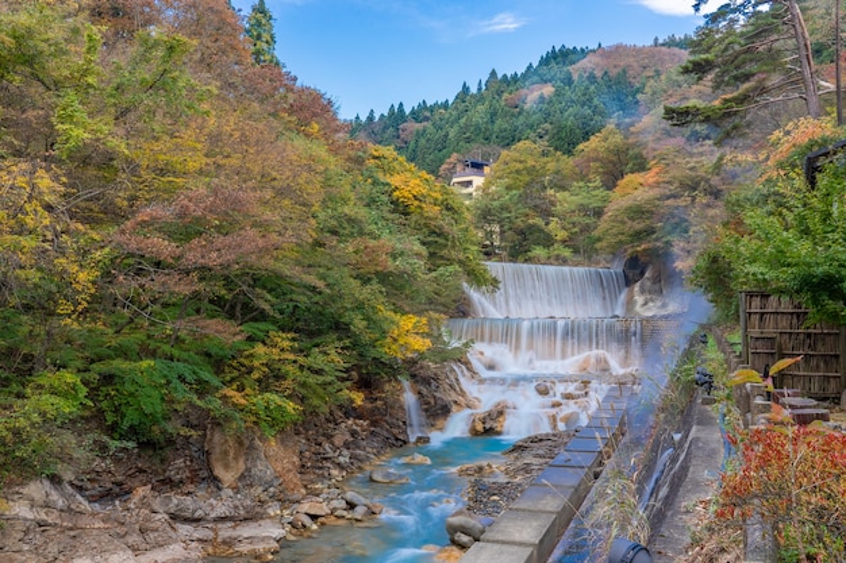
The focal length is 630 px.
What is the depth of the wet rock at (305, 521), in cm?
903.9
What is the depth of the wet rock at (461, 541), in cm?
867.2
